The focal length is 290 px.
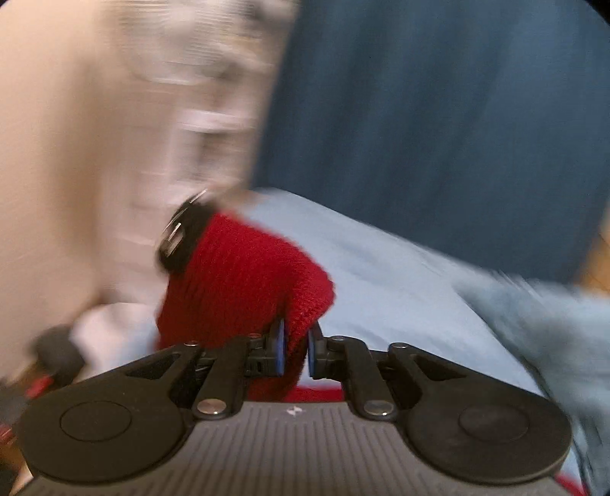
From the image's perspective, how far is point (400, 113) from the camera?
3.139 feet

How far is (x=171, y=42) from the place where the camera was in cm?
33.6

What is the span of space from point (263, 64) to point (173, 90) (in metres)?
0.522

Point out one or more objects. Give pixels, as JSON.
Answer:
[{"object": "black buttoned cuff", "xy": [183, 232]}, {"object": "cream wall", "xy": [57, 152]}]

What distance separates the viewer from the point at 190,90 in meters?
0.585

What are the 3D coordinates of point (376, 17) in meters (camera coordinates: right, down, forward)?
(0.305, -0.930, 0.789)

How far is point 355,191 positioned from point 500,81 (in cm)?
83.5

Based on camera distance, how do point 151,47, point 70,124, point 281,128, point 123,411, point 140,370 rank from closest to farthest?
1. point 123,411
2. point 140,370
3. point 151,47
4. point 70,124
5. point 281,128

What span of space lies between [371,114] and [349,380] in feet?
3.628

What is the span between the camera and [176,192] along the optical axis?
72.6cm

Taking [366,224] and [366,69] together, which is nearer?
[366,69]

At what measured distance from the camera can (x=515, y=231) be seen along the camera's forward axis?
104.1 centimetres

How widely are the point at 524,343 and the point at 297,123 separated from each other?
1107mm

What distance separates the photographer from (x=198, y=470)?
1.53 inches

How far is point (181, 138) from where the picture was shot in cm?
65.4

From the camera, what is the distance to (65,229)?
0.569 meters

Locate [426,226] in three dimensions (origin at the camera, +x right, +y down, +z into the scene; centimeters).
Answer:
(55.4, -12.3, 113.6)

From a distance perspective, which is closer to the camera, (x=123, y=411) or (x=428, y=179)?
(x=123, y=411)
